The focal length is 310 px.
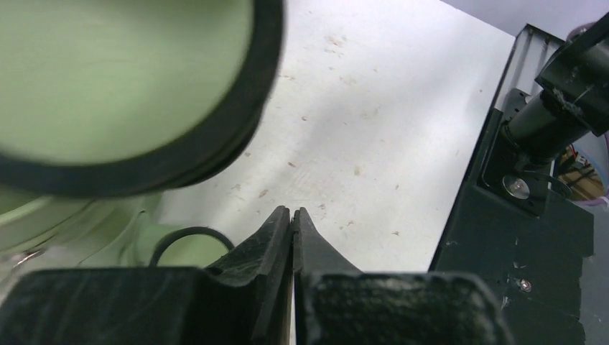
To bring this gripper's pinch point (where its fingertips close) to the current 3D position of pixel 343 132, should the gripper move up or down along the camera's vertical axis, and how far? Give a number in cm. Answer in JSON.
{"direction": "up", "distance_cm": 6.4}

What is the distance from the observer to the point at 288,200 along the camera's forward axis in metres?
0.280

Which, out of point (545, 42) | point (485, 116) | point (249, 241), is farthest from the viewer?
point (545, 42)

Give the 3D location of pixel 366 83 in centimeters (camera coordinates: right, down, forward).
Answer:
(8.0, -11.6, 38.7)

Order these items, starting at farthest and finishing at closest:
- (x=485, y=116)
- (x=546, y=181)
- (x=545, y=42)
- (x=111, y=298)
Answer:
(x=545, y=42)
(x=485, y=116)
(x=546, y=181)
(x=111, y=298)

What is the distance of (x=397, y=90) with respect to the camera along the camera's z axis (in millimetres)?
390

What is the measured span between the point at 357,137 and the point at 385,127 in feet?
0.132

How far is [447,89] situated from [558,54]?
0.135 m

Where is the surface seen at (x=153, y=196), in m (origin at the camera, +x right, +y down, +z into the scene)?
(-0.125, 0.017, 0.259)

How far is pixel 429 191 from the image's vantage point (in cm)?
31.4

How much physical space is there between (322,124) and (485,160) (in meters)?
0.189

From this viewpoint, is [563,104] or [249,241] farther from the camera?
[563,104]

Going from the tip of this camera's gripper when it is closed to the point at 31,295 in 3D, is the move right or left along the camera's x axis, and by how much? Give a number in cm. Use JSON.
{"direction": "left", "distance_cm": 2.4}

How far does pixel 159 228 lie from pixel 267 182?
0.097 meters

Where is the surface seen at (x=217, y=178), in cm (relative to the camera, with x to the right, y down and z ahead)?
(-7.6, 0.2, 27.9)

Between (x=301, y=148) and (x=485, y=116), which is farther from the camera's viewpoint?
(x=485, y=116)

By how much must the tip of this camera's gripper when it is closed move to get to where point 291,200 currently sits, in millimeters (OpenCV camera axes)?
(-5, 5, 131)

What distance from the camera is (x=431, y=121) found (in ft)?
1.220

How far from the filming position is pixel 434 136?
35.7cm

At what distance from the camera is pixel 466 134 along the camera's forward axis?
37.0cm

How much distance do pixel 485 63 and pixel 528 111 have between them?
0.527 feet

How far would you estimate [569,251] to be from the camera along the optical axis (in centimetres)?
30.3

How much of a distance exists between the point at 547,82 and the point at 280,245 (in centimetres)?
33.2

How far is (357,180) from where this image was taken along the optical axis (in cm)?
30.5

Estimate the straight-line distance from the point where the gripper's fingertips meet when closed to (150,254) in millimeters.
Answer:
130

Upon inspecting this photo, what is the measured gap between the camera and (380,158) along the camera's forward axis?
326mm
